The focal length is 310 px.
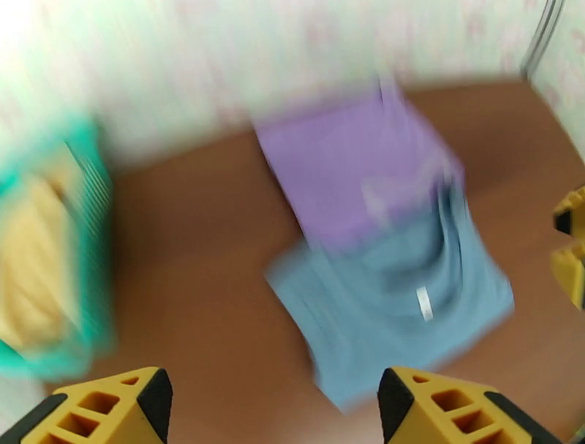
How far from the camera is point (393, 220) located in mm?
330

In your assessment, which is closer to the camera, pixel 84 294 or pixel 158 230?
pixel 84 294

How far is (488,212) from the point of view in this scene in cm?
34.4

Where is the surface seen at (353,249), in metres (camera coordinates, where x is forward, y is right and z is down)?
(0.329, 0.079, 0.021)

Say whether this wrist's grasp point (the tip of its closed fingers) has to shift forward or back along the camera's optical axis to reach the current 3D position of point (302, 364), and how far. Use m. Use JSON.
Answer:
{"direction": "forward", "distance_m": 0.216}

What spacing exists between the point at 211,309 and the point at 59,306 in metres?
0.218

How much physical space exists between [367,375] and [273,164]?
0.267 meters

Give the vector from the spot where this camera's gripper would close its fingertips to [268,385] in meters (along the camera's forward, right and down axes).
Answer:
(0.211, -0.017, 0.120)

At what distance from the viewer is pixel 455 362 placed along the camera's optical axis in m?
0.284

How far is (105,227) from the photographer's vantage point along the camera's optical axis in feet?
1.285

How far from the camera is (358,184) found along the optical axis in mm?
327

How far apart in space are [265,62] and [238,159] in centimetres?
15.2

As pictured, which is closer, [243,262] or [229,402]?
[229,402]

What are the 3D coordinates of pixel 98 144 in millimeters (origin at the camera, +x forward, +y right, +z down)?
(419, -297, -139)

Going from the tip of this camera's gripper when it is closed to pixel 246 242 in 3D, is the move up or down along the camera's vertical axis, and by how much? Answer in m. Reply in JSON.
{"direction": "up", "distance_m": 0.034}

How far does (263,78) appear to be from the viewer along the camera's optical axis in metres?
0.423

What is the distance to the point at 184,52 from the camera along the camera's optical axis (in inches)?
13.33

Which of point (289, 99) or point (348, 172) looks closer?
point (348, 172)

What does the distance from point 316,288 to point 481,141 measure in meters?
0.345

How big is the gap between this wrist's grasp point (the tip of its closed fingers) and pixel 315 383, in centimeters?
24.0

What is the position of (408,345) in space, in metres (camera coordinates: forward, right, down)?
(0.299, 0.140, 0.127)

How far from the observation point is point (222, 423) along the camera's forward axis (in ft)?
0.944

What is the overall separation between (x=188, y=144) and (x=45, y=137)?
0.800ft

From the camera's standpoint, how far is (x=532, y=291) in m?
0.296

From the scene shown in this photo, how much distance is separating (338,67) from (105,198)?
0.417 meters
